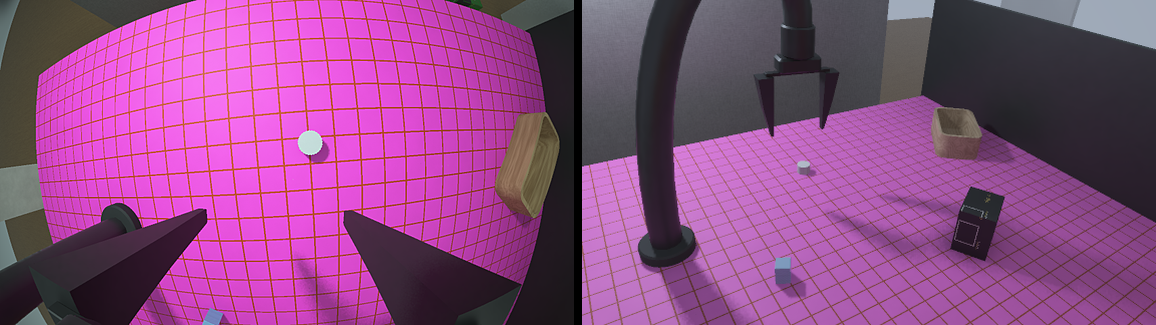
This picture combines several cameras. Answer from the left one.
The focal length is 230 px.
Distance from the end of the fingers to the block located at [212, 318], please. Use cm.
27.6 centimetres
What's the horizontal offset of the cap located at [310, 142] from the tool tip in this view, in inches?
Right by 1.4 inches
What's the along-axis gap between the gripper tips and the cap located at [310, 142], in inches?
4.5 inches
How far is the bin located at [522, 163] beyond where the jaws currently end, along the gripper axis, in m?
0.079 metres
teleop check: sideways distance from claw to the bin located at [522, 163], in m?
Right by 0.401 metres
